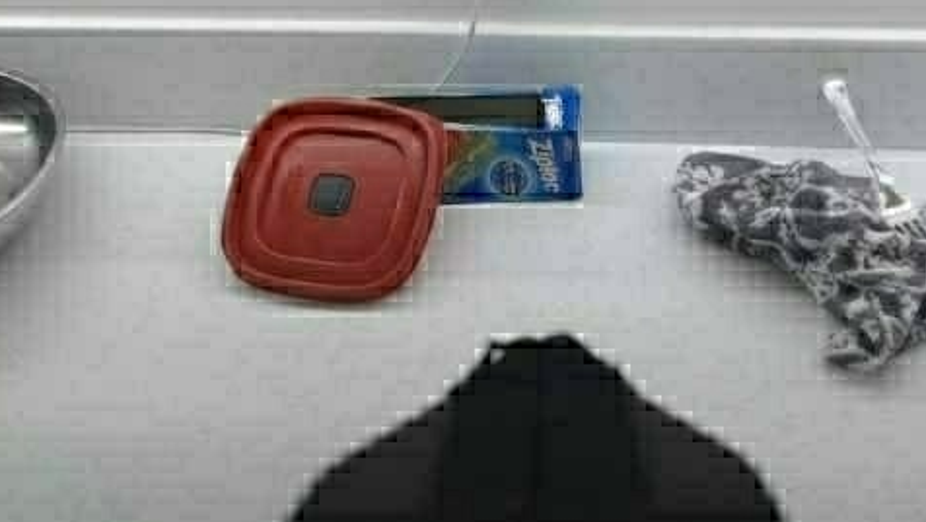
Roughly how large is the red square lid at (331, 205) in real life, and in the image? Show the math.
Actual size ≈ 13.6 cm
Endpoints: (309, 297), (358, 100)
Apparent size = √((358 - 309)² + (297 - 100)²) = 203 px
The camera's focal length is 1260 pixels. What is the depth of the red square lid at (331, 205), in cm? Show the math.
Distance = focal length × actual size / apparent size = 1260 × 13.6 / 203 = 84.4 cm
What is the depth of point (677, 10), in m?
0.837
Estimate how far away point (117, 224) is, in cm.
85.4
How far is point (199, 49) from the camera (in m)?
0.891
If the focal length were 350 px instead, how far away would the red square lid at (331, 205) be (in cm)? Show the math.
Distance = focal length × actual size / apparent size = 350 × 13.6 / 203 = 23.4 cm
